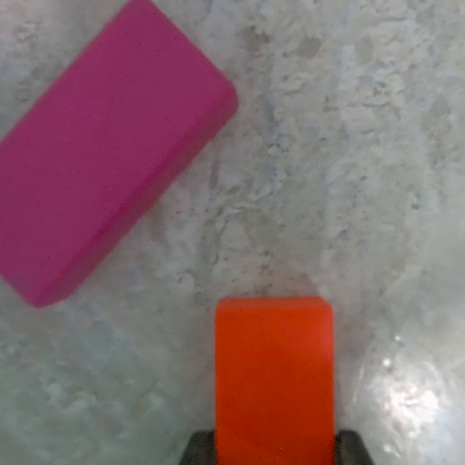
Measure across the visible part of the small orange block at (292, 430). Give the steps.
Actual span ≈ 2.3 cm
Edges: (215, 431), (334, 430)
Span in pixels = sqrt((334 - 215)^2 + (431 - 430)^2) = 119 px
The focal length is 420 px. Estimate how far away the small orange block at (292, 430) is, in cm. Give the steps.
Depth = focal length * actual span / span in pixels = 420 * 2.3 / 119 = 8.1 cm
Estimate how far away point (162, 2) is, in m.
0.10
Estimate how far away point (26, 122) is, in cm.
8.3
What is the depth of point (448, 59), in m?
0.10
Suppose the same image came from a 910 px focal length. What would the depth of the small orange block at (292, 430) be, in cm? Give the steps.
Depth = focal length * actual span / span in pixels = 910 * 2.3 / 119 = 17.6 cm
